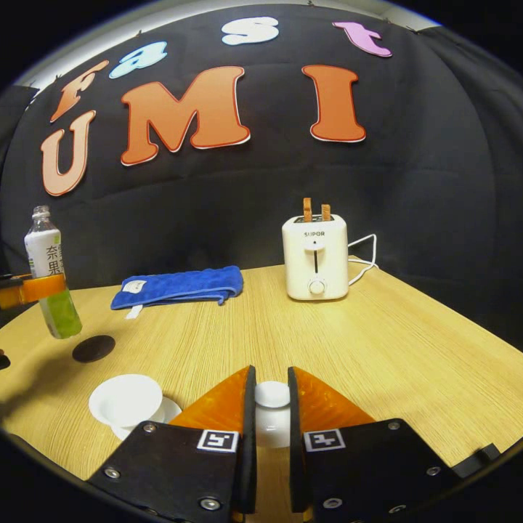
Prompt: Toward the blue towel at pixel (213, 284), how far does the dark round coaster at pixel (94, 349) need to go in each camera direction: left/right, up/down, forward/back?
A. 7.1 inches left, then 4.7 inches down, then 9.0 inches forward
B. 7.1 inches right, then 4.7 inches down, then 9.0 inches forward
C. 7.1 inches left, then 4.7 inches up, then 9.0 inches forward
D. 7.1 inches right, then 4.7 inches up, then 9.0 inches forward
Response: D.

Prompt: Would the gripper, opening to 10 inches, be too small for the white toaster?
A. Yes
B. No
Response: B.

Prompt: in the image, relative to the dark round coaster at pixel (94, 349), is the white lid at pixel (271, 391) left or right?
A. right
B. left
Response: A.

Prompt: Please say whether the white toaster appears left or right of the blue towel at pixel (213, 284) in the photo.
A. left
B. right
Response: B.

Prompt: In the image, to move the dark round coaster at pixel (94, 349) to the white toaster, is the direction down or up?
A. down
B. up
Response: B.

